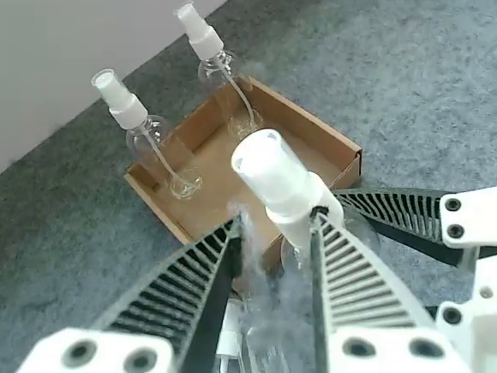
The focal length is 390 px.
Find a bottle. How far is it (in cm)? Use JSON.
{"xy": [153, 143], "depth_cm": 31.2}
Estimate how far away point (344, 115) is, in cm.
38.1
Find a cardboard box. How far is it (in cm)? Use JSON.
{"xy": [326, 152], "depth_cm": 34.7}
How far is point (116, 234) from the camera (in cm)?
37.7
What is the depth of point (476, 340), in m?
0.12
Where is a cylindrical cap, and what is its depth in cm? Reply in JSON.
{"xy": [205, 40], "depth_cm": 29.8}
